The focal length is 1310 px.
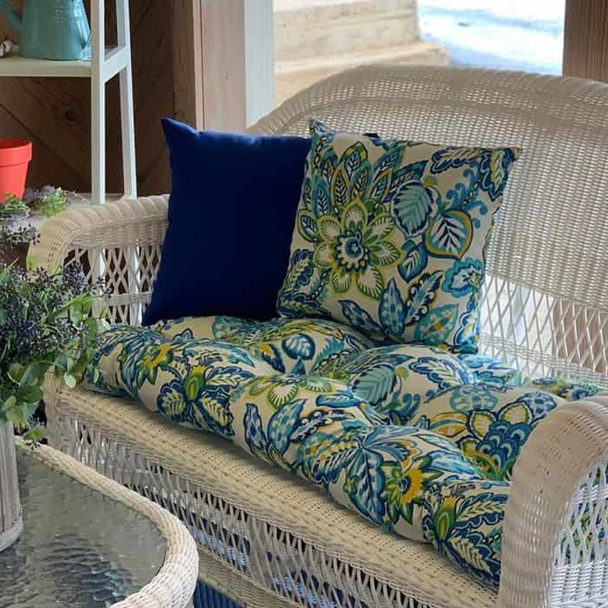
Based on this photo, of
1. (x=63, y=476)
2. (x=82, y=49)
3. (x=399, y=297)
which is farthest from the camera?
(x=82, y=49)

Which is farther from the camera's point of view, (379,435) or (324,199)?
(324,199)

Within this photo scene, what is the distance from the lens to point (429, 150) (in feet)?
7.08

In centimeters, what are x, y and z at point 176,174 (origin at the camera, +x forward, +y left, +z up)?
(240, 23, 24)

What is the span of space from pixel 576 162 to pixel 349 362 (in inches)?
19.4

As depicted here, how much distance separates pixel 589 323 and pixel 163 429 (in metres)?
0.71

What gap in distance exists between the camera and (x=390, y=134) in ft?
8.01

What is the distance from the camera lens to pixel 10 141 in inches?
127

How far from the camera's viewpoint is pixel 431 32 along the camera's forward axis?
3054 millimetres

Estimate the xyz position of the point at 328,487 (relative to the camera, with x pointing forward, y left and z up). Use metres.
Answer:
(1.76, -0.03, -0.25)

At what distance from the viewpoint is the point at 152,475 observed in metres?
2.04

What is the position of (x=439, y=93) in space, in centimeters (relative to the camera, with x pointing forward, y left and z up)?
(237, -24, 38)

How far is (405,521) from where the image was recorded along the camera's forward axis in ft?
5.40

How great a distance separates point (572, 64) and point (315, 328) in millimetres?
725

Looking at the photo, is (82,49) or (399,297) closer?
(399,297)

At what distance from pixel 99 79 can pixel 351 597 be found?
1.56 m

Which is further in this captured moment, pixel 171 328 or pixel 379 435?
pixel 171 328

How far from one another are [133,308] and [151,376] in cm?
46

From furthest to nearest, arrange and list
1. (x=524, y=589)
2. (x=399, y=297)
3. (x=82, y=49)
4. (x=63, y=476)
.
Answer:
(x=82, y=49)
(x=399, y=297)
(x=63, y=476)
(x=524, y=589)

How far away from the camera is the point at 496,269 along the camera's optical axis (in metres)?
2.25

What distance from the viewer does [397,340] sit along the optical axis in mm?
2151

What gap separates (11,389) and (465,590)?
0.58 m

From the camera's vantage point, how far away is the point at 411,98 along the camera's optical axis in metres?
2.43
